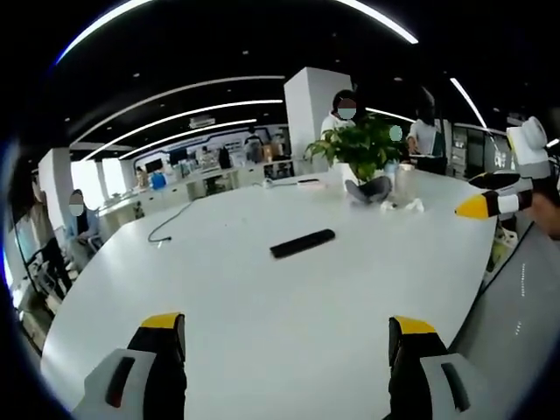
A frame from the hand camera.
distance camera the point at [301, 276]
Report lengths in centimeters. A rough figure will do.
31 cm, roughly.

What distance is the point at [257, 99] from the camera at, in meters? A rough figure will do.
Its depth is about 4.33 m.

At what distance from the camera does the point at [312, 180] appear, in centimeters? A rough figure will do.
Estimated at 101 cm.

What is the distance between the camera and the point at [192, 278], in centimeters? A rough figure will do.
Close to 33 cm.

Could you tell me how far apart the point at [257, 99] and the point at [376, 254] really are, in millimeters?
Approximately 5537 mm.

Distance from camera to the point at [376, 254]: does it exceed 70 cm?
No

